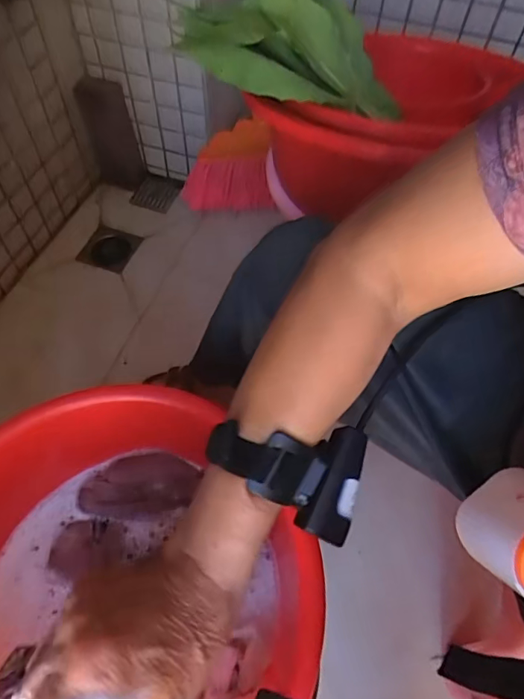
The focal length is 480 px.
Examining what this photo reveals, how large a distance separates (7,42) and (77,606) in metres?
0.786

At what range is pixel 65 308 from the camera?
0.917 m

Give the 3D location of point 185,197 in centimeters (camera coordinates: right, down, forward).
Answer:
(-16.0, -32.0, 100.6)

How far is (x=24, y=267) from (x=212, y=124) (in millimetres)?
439

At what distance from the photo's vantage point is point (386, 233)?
0.810 ft

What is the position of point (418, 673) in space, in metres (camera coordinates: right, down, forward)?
(0.187, 0.385, 0.590)

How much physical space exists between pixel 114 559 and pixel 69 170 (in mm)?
757

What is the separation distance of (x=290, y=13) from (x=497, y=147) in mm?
345

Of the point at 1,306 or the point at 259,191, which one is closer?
the point at 1,306

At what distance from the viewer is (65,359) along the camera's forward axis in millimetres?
882

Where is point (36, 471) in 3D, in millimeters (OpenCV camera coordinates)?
(-219, 118, 479)

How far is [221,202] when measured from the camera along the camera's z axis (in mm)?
990

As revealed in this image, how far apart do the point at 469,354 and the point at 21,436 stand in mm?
385

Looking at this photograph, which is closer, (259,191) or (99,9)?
(99,9)

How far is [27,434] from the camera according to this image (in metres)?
0.441

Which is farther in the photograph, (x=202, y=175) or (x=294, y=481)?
(x=202, y=175)

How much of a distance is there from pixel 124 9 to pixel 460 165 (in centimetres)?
77.0

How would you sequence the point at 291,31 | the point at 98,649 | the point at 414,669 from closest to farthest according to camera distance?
the point at 98,649 < the point at 291,31 < the point at 414,669

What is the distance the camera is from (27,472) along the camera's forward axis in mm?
467

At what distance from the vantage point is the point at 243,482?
0.264m

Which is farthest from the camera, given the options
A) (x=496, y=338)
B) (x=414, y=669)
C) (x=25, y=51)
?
(x=25, y=51)

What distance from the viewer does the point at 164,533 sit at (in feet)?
1.656

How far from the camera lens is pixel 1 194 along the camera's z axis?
79.6 cm
